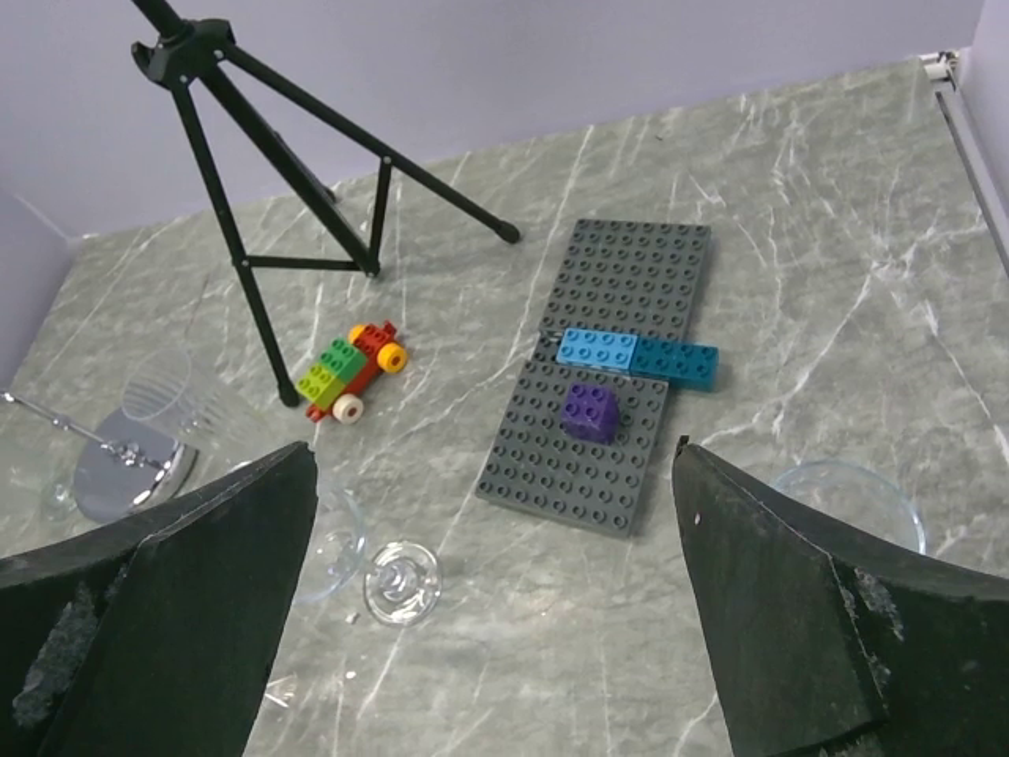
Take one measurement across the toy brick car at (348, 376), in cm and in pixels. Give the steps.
Actual size ≈ 11.8 cm
Edges: (312, 418), (393, 326)
Apparent size = √((393 - 312)² + (418 - 326)²) = 123 px
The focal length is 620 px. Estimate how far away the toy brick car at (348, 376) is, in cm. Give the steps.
Depth = focal length · actual size / apparent size = 620 · 11.8 / 123 = 59.5 cm
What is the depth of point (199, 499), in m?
0.103
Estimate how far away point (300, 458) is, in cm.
13.6
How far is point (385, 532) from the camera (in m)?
0.532
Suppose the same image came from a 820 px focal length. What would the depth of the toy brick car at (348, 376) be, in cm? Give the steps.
Depth = focal length · actual size / apparent size = 820 · 11.8 / 123 = 78.7 cm
